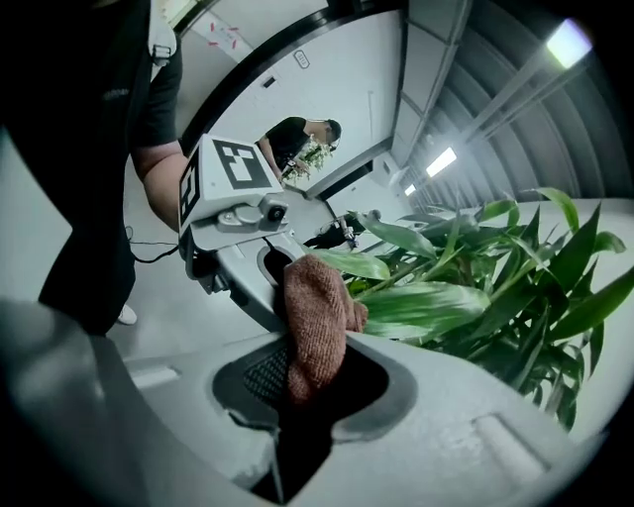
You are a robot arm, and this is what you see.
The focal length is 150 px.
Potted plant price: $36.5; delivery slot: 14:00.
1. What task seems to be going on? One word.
Wiping
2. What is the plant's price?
The plant's price is $36.5.
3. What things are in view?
Plant, brown cloth, grippers, people, ceiling lights
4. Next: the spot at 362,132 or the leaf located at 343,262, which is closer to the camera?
The leaf located at 343,262
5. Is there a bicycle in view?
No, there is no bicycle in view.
